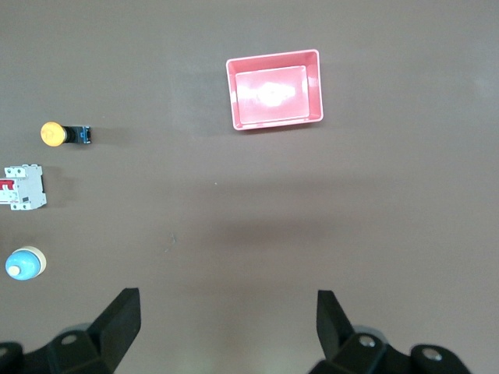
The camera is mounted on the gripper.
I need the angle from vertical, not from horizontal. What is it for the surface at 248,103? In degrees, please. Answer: 90
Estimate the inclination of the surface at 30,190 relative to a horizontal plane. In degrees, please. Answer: 89
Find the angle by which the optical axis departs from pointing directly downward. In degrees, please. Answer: 10
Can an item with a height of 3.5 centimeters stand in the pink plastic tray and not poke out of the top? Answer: Yes.
